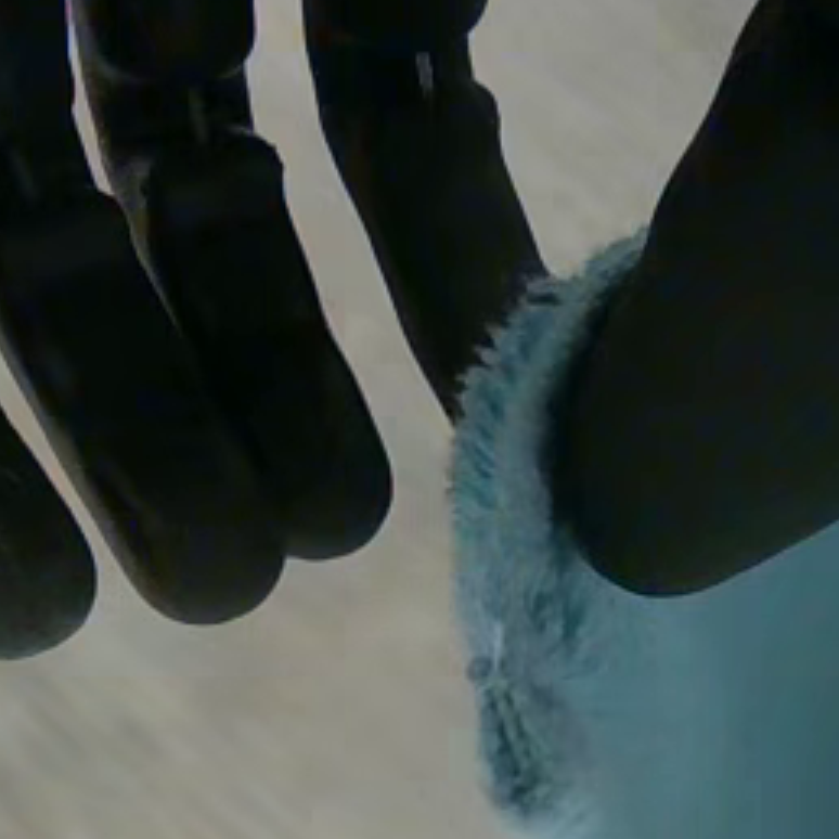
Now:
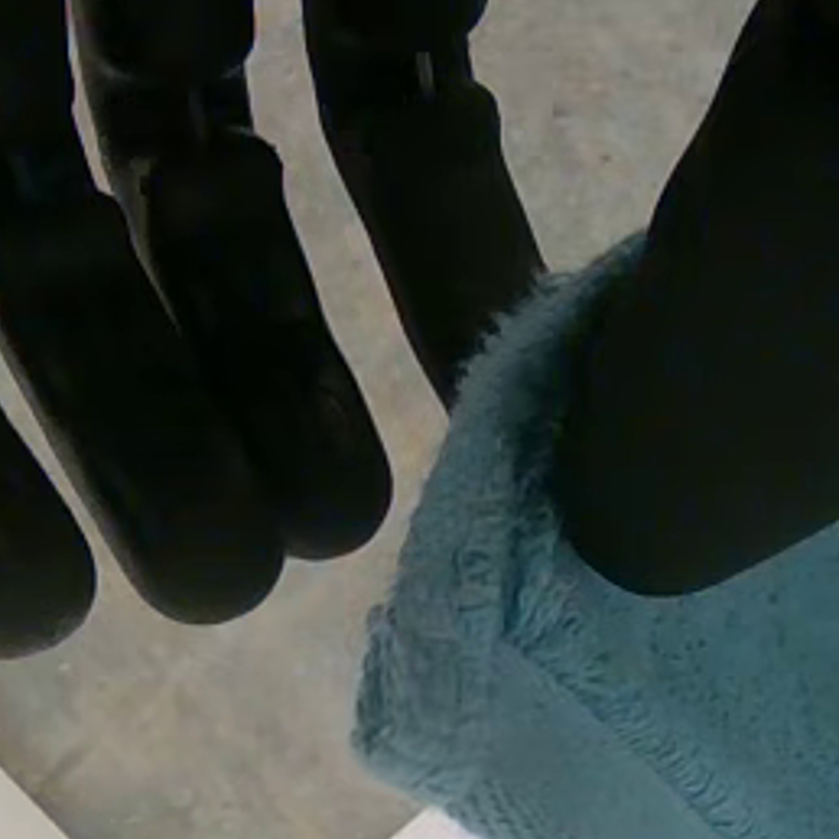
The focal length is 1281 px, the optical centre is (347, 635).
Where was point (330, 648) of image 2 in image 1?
out of view
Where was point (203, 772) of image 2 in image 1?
out of view
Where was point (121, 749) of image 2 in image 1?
out of view
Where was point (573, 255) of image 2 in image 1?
hidden
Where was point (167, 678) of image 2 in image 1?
out of view
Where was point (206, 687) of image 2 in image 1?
out of view
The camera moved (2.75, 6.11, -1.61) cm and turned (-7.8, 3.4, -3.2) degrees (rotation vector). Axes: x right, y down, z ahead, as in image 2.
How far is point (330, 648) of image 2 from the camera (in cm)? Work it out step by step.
Same point in image 1: out of view, so can't triangulate
Depth by eye ≈ 63.2 cm
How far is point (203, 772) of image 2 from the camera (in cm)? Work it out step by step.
Same point in image 1: out of view, so can't triangulate
Depth by eye ≈ 64.2 cm
